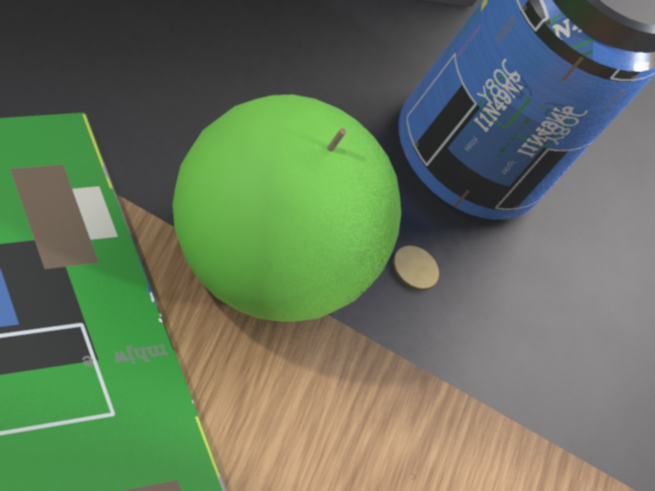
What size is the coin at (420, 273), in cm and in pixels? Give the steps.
Real span: about 1.9 cm
Endpoints: (398, 251), (433, 285)
Span in pixels = sqrt((433 - 398)^2 + (285 - 251)^2) = 49 px
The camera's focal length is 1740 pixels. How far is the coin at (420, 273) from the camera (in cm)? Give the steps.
Depth = focal length * real span / span in pixels = 1740 * 1.9 / 49 = 67.5 cm
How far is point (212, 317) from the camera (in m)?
0.617
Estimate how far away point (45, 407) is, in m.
0.558
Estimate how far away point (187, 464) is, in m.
0.569
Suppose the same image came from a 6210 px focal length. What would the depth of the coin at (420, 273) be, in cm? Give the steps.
Depth = focal length * real span / span in pixels = 6210 * 1.9 / 49 = 240.8 cm
